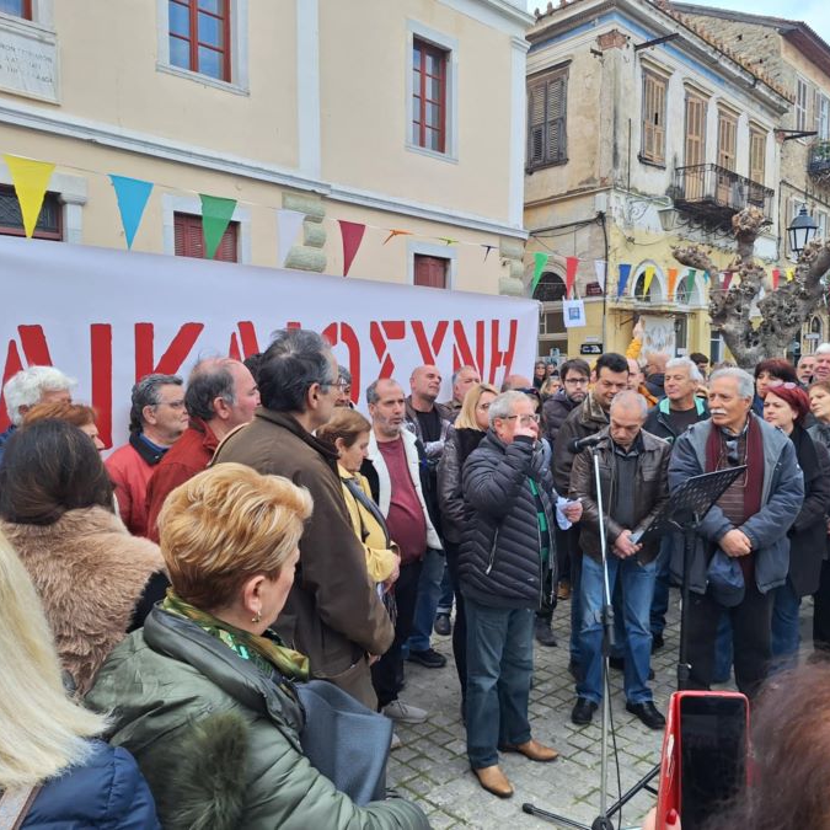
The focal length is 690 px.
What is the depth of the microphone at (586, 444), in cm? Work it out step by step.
Edge pixels: (570, 449), (607, 434)
Physical span parallel to the image plane: about 19.3 cm
Span in the image = sqrt((607 - 570)^2 + (449 - 434)^2) = 40 px
Distance from the camera = focal length * physical span / span in the image = 690 * 19.3 / 40 = 332.9 cm
